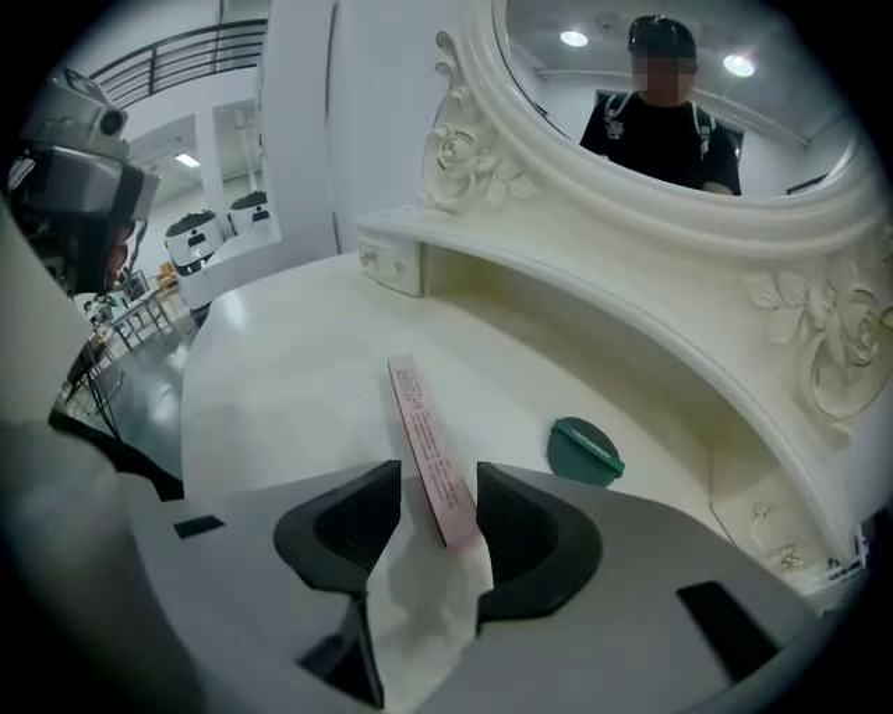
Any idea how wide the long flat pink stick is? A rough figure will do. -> around 2 centimetres
